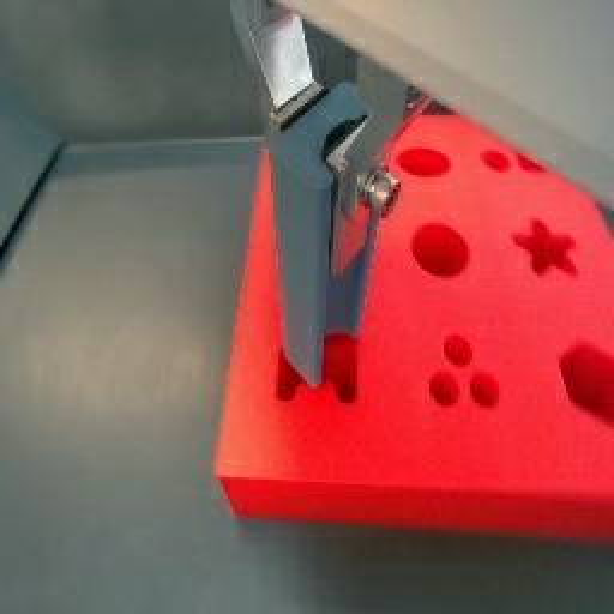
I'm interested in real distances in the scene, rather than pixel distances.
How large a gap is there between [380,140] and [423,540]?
0.548ft

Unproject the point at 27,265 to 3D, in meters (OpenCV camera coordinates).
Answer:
(-0.232, -0.027, 0.315)

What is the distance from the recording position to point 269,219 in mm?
255

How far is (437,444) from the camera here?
17.5cm

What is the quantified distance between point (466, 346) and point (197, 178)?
0.270 meters

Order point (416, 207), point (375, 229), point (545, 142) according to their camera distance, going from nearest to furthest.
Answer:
1. point (545, 142)
2. point (375, 229)
3. point (416, 207)

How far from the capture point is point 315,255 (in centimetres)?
13.7

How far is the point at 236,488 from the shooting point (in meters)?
0.183

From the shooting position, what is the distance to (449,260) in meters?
0.251

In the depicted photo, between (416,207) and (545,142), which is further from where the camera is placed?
(416,207)

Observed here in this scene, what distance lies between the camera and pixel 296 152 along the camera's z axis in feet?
0.403

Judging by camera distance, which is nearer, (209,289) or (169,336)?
(169,336)

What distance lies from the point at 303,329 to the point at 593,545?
179 mm

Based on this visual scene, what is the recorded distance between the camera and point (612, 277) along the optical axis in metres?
0.216

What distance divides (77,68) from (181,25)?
10.9 cm

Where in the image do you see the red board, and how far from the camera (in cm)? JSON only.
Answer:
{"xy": [478, 459], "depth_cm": 17.1}

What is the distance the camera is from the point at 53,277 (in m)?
0.306

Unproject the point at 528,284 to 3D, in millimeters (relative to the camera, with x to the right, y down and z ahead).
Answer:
(134, -10, 217)
